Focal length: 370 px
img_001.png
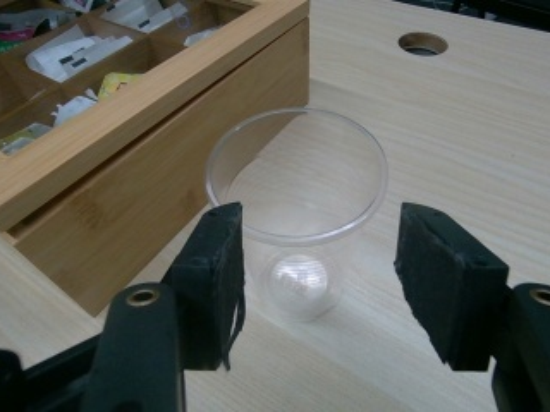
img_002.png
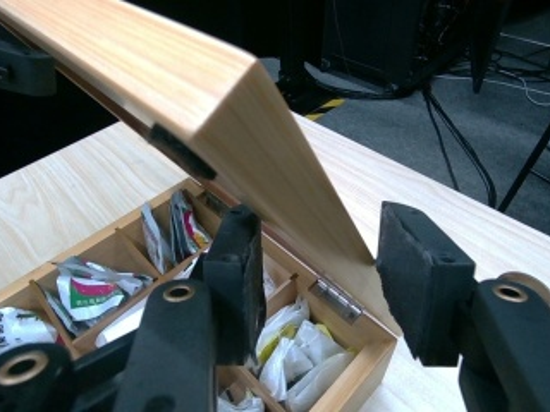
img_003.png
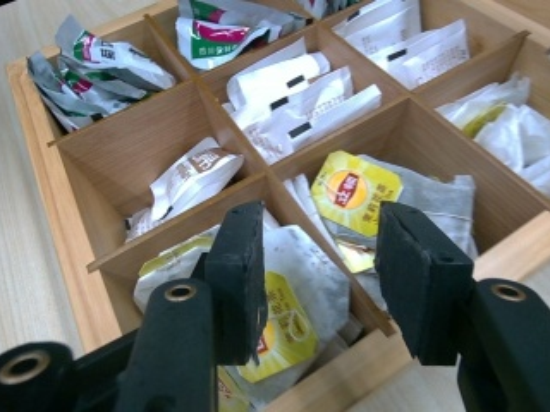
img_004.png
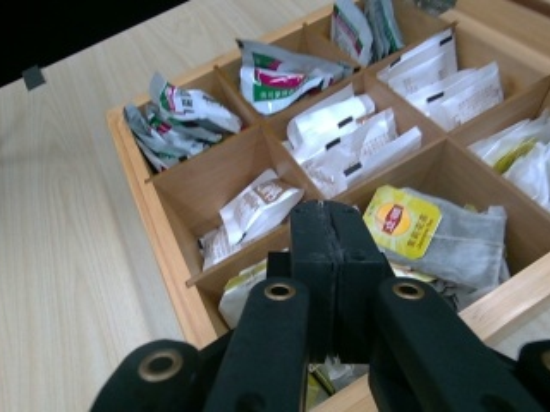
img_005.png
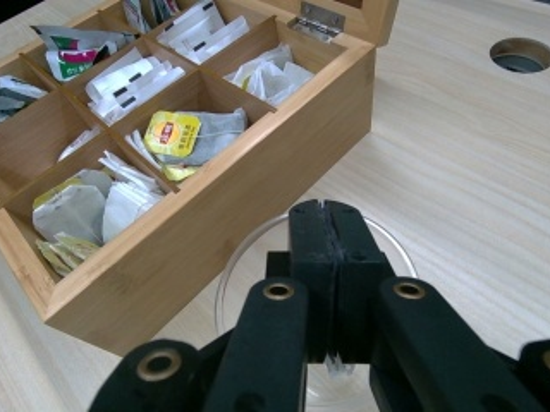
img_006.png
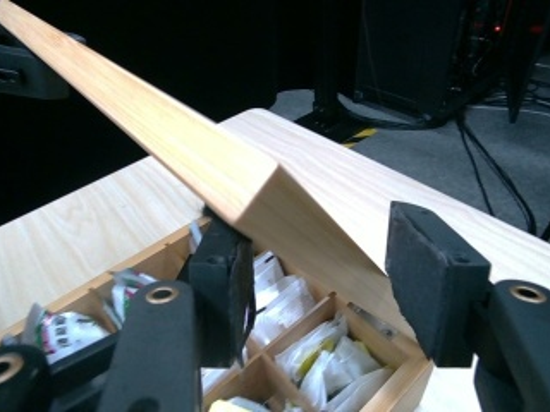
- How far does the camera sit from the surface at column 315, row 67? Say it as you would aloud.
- one thousand five hundred sixty-six millimetres
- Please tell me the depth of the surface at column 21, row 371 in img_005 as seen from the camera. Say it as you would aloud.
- two hundred twenty-seven millimetres
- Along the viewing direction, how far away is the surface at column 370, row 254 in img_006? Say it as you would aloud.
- three hundred ninety-six millimetres
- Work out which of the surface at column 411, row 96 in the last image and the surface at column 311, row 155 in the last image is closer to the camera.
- the surface at column 311, row 155 in the last image
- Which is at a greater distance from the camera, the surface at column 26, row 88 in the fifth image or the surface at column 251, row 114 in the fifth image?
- the surface at column 26, row 88 in the fifth image
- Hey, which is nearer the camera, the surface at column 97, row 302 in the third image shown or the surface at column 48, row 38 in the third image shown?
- the surface at column 97, row 302 in the third image shown
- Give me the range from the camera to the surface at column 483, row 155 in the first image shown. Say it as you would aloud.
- two hundred seventy millimetres
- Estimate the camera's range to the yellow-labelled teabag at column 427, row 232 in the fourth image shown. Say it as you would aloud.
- one hundred sixty-seven millimetres
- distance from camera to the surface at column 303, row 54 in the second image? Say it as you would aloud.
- one thousand five hundred ninety millimetres
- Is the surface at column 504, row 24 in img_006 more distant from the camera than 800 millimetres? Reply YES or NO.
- YES
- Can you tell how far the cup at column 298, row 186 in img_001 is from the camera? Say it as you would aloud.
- one hundred eighty millimetres
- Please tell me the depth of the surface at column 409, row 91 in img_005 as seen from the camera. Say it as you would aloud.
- three hundred eight millimetres
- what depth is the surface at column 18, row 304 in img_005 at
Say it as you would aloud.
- two hundred fifty-four millimetres
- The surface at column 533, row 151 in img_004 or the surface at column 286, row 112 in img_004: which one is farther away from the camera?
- the surface at column 286, row 112 in img_004
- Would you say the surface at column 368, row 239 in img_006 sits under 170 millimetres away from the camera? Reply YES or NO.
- NO
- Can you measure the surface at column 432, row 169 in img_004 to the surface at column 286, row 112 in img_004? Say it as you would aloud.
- eighty-five millimetres
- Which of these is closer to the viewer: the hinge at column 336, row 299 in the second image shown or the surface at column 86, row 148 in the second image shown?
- the hinge at column 336, row 299 in the second image shown
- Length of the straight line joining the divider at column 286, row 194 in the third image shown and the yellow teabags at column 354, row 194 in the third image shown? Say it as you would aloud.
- thirty millimetres
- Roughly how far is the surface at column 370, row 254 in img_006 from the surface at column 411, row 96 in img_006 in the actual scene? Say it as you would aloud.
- one thousand four hundred seventy-seven millimetres
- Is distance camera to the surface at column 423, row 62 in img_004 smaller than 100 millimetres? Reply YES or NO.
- NO
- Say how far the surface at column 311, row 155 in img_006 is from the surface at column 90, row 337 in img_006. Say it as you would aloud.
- three hundred seventy-three millimetres
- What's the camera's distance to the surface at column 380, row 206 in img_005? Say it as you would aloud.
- two hundred fifty millimetres
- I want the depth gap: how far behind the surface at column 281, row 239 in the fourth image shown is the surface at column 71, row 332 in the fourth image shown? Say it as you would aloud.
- seventy-nine millimetres
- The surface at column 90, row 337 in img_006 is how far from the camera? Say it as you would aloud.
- two hundred eighty-one millimetres
